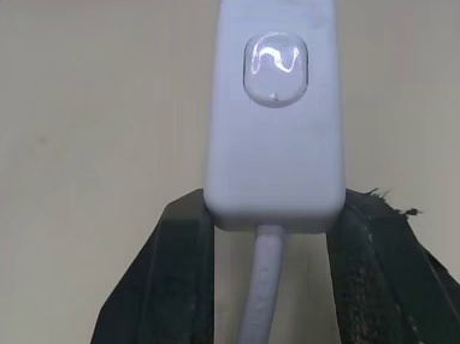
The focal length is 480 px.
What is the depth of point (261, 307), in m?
0.08
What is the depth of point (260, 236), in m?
0.08
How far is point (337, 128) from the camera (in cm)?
8.4
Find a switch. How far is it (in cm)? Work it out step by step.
Position in the image: (273, 104)
Edges: (243, 69), (307, 69)
Apparent size = 307 − 243 = 64 px
Real size ≈ 1.2 cm
Distance from the camera = focal length × real size ÷ apparent size = 480 × 1.2 ÷ 64 = 9.0 cm
